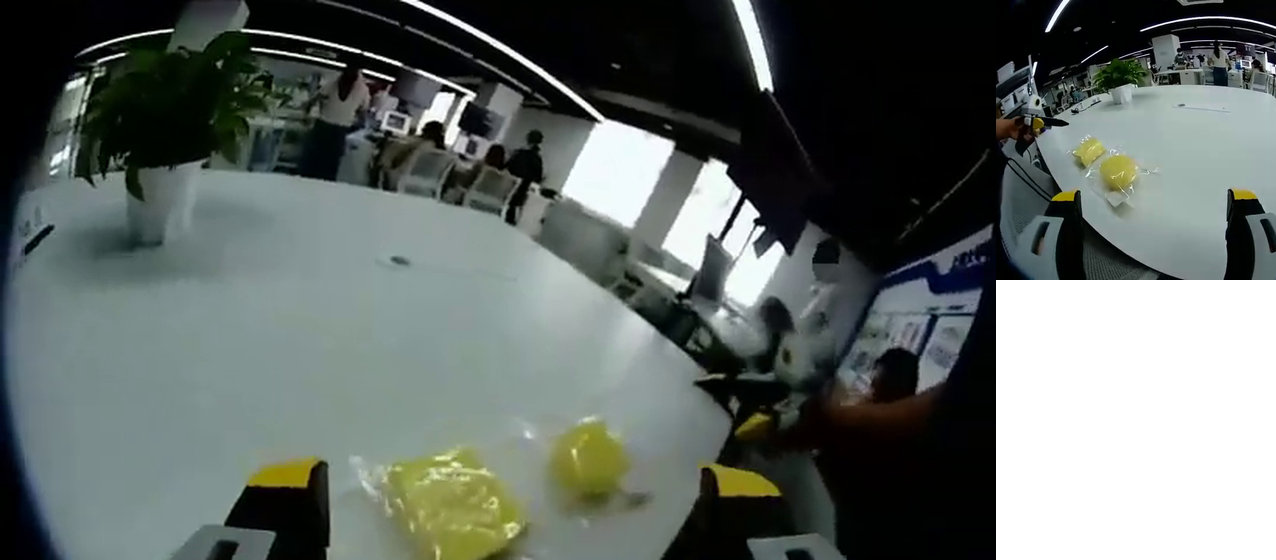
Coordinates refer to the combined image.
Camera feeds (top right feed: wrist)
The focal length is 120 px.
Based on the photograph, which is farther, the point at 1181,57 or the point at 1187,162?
the point at 1181,57

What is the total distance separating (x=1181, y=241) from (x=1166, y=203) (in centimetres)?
8.1

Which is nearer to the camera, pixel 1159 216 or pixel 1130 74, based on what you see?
pixel 1159 216

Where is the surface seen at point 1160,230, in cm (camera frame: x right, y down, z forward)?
(3.4, 14.9, 15.9)

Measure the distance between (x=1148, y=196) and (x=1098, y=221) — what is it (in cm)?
11.5

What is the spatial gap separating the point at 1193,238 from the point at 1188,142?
253mm

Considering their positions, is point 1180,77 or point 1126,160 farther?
point 1180,77

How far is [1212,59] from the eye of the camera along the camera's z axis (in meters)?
1.875

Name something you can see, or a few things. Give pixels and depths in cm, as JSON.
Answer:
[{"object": "flat square block", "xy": [1088, 150], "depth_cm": 35.3}, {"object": "rounder block", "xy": [1118, 171], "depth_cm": 24.6}]

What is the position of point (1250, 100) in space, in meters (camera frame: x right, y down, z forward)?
(0.672, -0.243, 0.462)

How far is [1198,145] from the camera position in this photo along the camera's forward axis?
0.303m

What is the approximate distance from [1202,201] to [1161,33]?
243.37 inches

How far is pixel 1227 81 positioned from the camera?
1.921 meters

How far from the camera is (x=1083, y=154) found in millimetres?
343

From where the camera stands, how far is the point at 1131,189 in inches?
9.55

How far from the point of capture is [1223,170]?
8.32 inches

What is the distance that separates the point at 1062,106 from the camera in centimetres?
476.1

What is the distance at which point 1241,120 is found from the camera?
1.078ft
